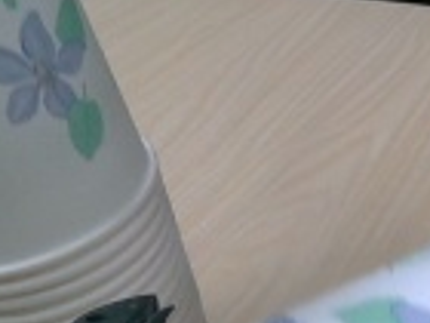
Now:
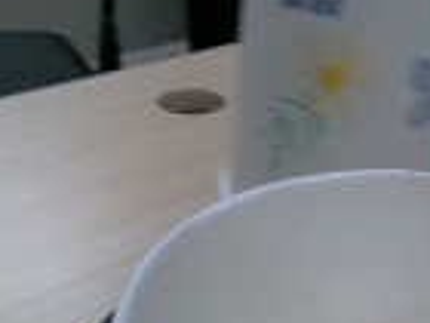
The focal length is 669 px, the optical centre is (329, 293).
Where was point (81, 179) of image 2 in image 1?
out of view
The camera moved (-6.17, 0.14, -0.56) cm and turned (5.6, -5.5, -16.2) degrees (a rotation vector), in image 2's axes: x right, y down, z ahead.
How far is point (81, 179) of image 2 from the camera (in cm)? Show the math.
Match in image 1: out of view, so can't triangulate
Estimated depth ~ 38.9 cm
